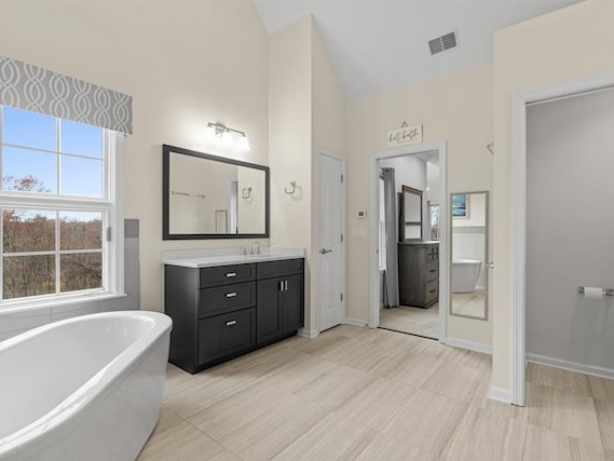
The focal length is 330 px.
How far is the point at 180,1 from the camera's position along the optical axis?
3.01 m

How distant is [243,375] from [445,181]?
2.71 meters

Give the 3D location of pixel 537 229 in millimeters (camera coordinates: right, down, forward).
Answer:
(2082, -10, 3001)

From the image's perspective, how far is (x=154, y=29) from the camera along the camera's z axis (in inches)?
112

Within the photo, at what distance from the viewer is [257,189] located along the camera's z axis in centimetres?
373

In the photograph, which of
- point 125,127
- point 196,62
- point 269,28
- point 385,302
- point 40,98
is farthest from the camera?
point 385,302

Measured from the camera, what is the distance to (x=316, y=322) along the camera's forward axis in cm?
364

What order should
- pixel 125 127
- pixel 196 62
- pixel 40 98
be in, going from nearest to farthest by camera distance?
pixel 40 98
pixel 125 127
pixel 196 62

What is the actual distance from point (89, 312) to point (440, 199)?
3357mm

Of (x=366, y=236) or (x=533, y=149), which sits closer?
(x=533, y=149)

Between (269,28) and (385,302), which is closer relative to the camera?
(269,28)

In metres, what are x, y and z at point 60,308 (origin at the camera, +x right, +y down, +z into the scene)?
(-1.77, 0.56, 2.30)

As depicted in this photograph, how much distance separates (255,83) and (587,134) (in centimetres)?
323

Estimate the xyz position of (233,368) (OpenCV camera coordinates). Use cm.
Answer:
(-62, 116, 274)

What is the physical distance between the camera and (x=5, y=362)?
5.16ft

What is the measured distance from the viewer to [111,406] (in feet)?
4.36

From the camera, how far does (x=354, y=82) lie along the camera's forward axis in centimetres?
397

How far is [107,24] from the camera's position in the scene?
2.53m

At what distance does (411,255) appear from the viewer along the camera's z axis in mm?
4924

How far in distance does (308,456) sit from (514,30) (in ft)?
9.77

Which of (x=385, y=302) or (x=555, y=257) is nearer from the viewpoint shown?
(x=555, y=257)

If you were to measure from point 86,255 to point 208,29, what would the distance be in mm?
2462

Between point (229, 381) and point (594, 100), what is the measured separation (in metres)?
3.72
